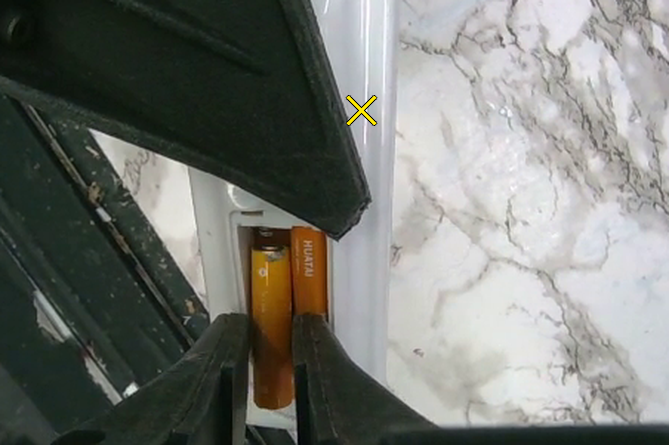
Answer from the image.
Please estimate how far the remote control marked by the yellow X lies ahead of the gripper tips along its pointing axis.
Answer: 1.8 cm.
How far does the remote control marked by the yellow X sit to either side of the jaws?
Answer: 2.0 cm right.
